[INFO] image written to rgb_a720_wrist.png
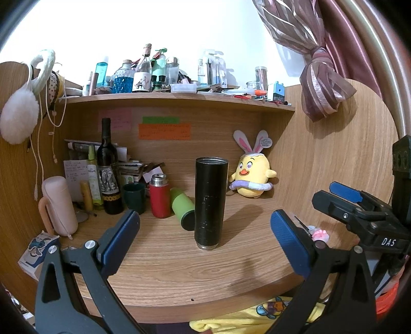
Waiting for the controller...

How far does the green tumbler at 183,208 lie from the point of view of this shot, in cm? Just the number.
40.6

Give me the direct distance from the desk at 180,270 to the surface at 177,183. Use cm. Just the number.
41.9

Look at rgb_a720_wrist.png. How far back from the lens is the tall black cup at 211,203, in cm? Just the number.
29.5

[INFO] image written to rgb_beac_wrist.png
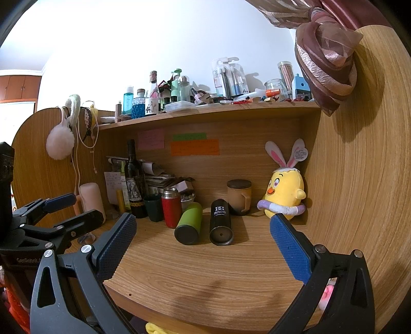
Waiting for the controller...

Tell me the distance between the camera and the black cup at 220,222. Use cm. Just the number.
40.1

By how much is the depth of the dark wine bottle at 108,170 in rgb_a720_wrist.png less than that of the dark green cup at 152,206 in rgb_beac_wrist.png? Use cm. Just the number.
11.9

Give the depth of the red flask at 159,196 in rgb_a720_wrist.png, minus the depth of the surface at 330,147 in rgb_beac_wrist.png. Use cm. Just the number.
15.3

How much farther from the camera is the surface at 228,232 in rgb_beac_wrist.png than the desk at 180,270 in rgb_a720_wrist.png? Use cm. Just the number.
12.0

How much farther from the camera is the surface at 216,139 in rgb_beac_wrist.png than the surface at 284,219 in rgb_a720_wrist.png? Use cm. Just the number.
51.5

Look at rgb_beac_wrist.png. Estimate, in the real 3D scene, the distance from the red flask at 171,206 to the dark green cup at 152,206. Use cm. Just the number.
8.1

